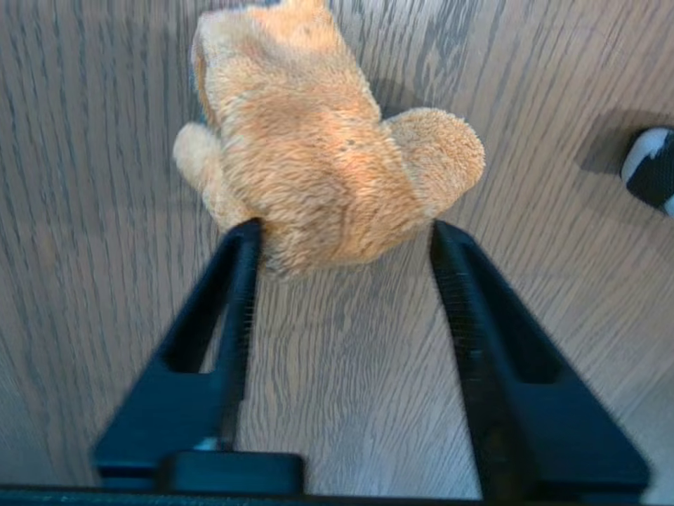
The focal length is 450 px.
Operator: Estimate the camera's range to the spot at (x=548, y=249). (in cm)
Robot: Roughly 28.4 centimetres from the viewpoint.
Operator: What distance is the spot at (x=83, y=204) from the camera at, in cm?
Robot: The depth is 21.8 centimetres.
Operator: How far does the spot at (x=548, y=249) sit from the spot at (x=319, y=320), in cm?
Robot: Looks like 14.7 centimetres.
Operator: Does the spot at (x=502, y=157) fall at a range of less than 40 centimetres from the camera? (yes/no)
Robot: Yes.
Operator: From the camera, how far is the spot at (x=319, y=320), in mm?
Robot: It's 285 millimetres away.
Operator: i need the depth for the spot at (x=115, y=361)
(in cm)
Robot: About 27.9 centimetres.
